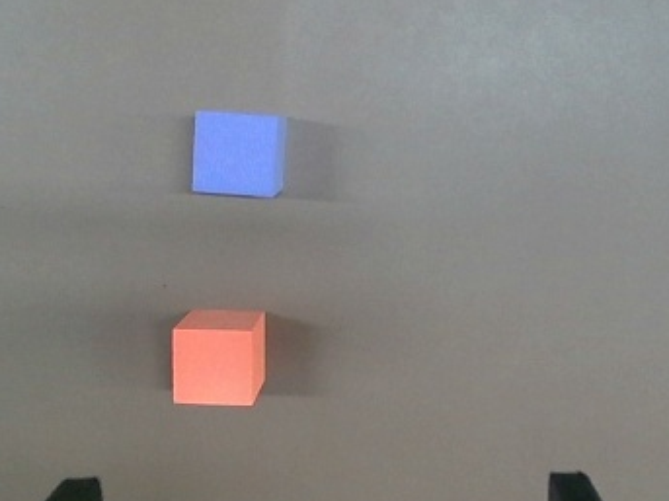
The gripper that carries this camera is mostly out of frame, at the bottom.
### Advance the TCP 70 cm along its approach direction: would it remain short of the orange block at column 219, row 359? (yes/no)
no

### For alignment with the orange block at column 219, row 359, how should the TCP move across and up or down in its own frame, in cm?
It's 10.7 cm left and 10.0 cm down in the gripper's frame.

